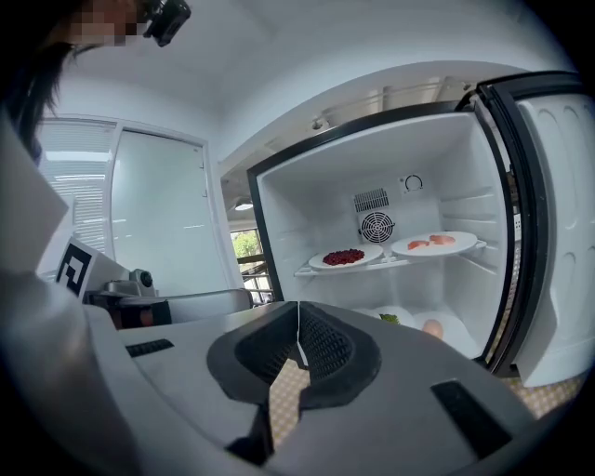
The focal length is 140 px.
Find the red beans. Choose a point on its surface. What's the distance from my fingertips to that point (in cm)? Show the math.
Where the fingertips would meet: at (290, 301), depth: about 10.7 cm
Red beans: at (344, 257), depth: about 26.6 cm
Ahead = object depth - fingertip depth = 26.6 - 10.7 = 15.9 cm
Right of the fingertips: about 9.6 cm
Down from the fingertips: about -0.8 cm
Straight-line distance = sqrt(ahead^2 + right^2 + down^2) = sqrt(15.9^2 + 9.6^2 + (-0.8)^2) = 18.6 cm
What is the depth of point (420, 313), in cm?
26.8
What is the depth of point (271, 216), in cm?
25.0
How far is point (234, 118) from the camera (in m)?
1.353
